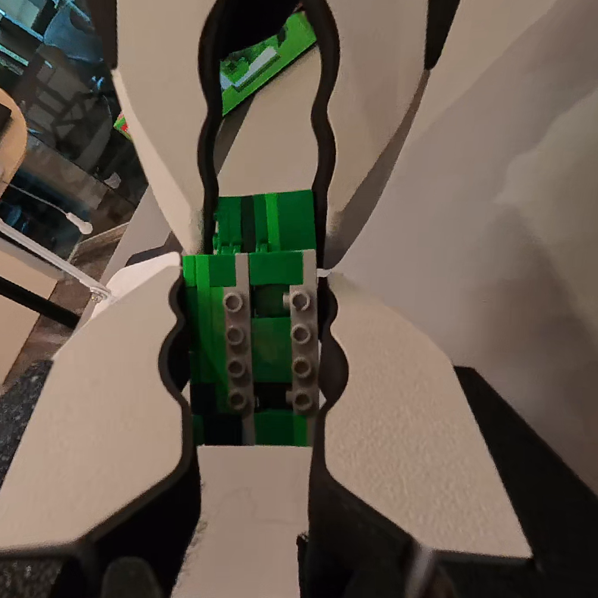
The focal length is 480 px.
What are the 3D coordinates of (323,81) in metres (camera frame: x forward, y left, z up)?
(0.128, -0.005, 0.056)

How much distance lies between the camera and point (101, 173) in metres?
2.913

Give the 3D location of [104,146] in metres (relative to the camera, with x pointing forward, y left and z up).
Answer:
(2.880, 1.227, 0.941)

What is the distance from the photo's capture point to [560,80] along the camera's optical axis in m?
0.231

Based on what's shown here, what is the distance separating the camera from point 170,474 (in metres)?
0.069

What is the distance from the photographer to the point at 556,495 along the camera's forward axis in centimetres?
7.3

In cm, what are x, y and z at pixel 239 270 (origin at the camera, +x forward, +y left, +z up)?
(11.5, 1.5, 0.7)

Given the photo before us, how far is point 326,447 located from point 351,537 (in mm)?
13

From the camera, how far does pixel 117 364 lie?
0.292 ft

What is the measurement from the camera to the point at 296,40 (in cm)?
44.5

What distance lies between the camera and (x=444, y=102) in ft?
0.914

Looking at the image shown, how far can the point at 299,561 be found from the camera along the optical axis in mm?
194

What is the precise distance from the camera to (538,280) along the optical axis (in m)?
0.188
